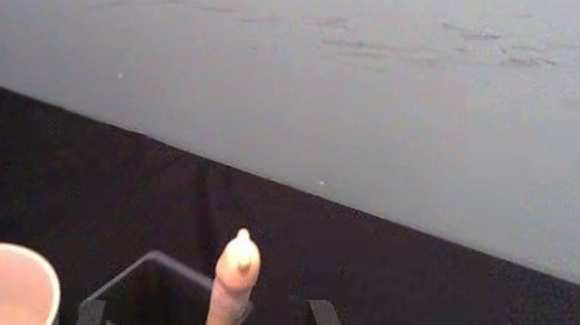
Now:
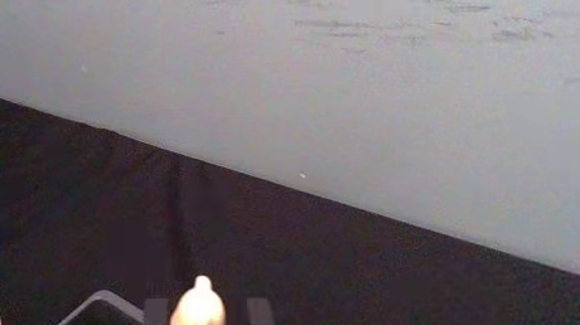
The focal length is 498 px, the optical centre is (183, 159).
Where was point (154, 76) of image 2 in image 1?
[187, 84]
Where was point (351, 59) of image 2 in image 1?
[373, 77]
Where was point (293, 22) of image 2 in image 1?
[321, 41]
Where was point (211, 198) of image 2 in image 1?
[236, 198]
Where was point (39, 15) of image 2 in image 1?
[82, 23]
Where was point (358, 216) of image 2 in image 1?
[372, 220]
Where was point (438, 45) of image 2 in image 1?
[452, 68]
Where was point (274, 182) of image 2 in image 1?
[294, 187]
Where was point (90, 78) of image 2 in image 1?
[125, 84]
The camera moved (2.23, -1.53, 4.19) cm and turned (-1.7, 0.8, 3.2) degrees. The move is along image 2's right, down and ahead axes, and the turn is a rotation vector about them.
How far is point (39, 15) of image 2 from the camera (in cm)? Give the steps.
Same point in image 1: (82, 23)
Lens distortion: small
Corrected for the turn = (82, 23) rotated by (1.7, -0.8, -3.2) degrees = (66, 13)
Parallax in x = 66 − 39 = 27 px
Pixels from centre = 66 − 183 = -117 px
Depth = (focal length × move right − pixels from centre × move ahead) ÷ parallax = (498 × 2.23 − (-117) × 4.19) ÷ 27 = (1110.54 − (-490.23)) ÷ 27 = 1600.77 ÷ 27 = 59.3 cm
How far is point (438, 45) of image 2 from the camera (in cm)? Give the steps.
Same point in image 1: (452, 68)
Lens distortion: small
Corrected for the turn = (452, 68) rotated by (1.7, -0.8, -3.2) degrees = (439, 39)
Parallax in y = 39 − 45 = -6 px, too small to triangulate
Estimated depth ≈ 34.3 cm
